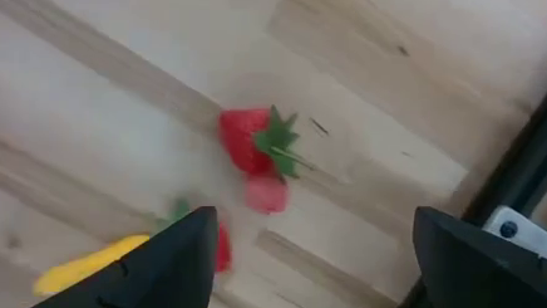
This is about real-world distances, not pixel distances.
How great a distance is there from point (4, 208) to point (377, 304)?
0.704ft

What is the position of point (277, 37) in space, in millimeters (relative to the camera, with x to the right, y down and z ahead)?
(2, -61, 213)

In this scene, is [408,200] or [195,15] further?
[408,200]

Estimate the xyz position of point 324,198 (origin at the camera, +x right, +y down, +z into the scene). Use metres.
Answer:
(0.029, 0.025, 0.229)

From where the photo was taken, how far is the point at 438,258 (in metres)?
0.092

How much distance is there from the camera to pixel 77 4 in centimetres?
20.6

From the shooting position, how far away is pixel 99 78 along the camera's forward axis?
21.3cm

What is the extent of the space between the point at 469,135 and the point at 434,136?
21 millimetres

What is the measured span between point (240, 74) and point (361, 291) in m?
0.142

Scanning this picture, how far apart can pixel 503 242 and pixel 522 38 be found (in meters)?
0.183

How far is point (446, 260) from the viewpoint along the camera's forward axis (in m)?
0.089

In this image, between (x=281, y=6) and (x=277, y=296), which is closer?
(x=281, y=6)

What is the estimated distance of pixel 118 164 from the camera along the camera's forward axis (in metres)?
0.220

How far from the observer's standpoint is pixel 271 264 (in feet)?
0.766

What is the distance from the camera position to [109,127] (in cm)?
21.7

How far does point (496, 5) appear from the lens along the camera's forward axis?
0.216 m

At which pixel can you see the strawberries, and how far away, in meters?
(256, 145), 0.203 meters
